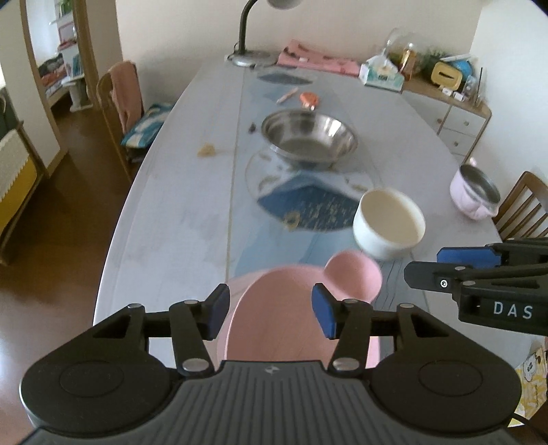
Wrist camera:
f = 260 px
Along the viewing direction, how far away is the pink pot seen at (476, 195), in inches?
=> 15.0
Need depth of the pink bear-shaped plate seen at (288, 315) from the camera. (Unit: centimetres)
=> 28.6
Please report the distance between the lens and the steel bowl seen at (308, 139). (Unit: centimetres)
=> 52.3
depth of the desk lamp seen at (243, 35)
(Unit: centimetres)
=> 79.8
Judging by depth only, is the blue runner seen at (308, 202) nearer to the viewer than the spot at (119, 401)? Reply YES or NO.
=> NO
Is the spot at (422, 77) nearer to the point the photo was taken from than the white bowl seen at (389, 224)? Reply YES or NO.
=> NO
